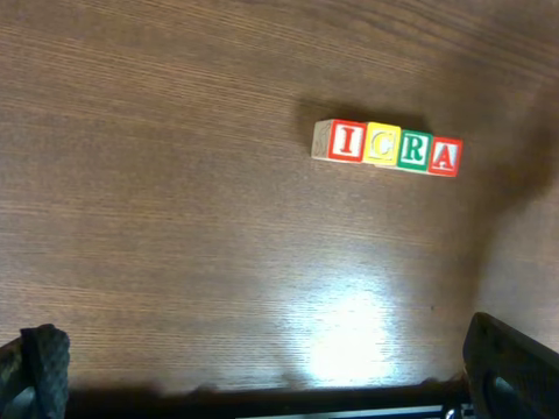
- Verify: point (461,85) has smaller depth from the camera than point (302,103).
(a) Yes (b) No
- (b)
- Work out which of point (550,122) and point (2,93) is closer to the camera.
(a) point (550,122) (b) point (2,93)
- (b)
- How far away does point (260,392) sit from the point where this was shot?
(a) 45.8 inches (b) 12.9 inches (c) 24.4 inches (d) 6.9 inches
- (b)
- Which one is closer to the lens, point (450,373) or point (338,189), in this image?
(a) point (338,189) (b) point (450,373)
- (a)
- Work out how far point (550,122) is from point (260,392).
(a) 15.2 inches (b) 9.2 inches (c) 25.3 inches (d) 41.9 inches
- (a)
